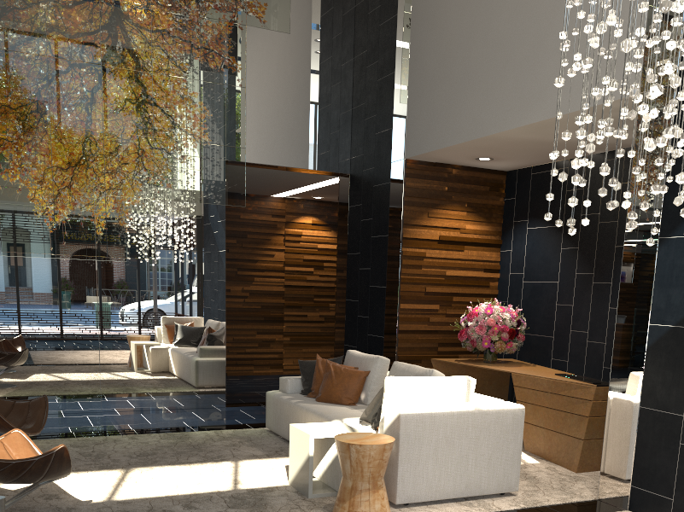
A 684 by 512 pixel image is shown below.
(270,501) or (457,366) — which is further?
(457,366)

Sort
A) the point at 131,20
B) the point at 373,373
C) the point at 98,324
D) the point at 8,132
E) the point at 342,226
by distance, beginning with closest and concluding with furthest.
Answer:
the point at 373,373 < the point at 8,132 < the point at 131,20 < the point at 98,324 < the point at 342,226

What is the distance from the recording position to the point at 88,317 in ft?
26.5

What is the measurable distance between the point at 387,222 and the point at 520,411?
368cm

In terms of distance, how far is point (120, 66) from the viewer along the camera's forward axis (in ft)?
24.4

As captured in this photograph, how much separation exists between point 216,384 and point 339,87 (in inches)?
148

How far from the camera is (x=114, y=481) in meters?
5.21

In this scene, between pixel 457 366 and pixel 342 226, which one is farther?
pixel 342 226

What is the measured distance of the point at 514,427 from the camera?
16.7 ft

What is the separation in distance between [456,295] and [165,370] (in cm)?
341

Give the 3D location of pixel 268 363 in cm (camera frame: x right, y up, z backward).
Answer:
(-120, -172, -1194)

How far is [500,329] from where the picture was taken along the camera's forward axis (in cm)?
739

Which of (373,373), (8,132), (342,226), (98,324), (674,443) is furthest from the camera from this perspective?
(342,226)

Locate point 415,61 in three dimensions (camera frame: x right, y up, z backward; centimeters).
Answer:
(75, 189, -806)

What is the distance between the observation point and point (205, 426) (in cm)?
746

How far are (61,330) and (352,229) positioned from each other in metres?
3.54

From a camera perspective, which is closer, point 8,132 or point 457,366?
point 8,132

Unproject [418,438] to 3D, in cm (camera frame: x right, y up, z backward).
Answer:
(50, -119, -477)

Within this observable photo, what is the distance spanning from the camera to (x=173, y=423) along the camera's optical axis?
297 inches

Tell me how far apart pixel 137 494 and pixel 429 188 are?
4697mm

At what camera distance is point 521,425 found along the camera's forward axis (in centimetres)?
513

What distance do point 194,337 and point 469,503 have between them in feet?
14.8

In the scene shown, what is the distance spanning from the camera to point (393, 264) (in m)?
8.24
